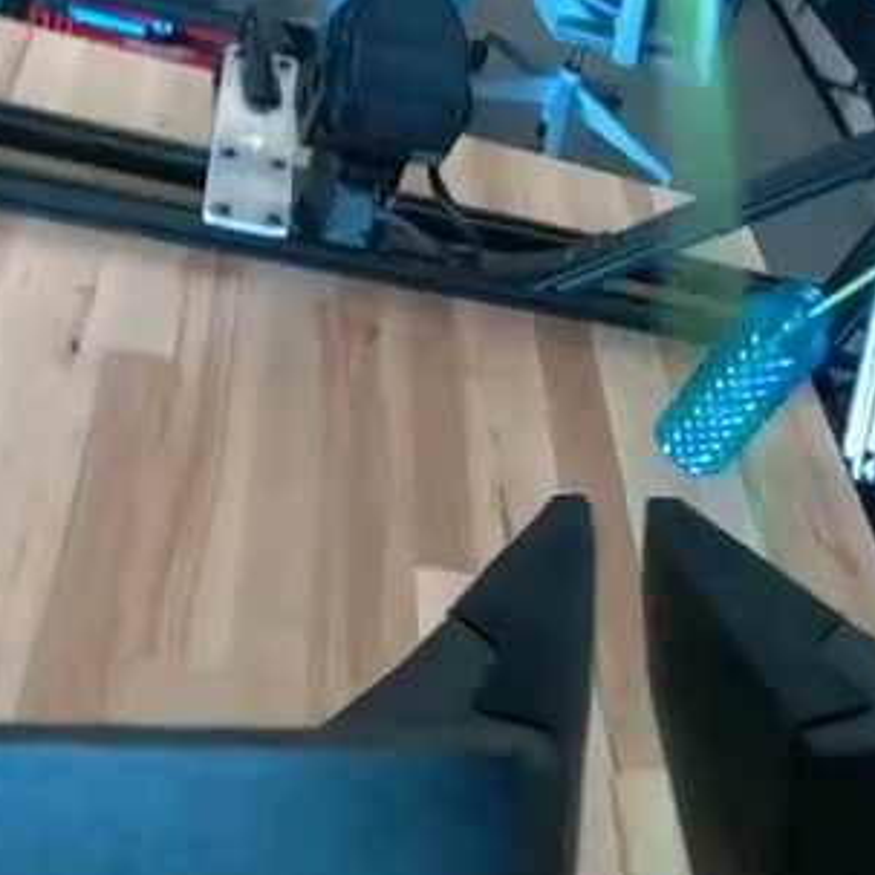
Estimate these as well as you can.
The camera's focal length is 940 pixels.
**Question:** How wide do my fingers need to spread to hold the blue vase at (769, 356)? Answer in cm.
**Answer:** 5.2 cm

**Question:** Before I go further, how long is the blue vase at (769, 356)? Answer in cm.
**Answer:** 13.9 cm

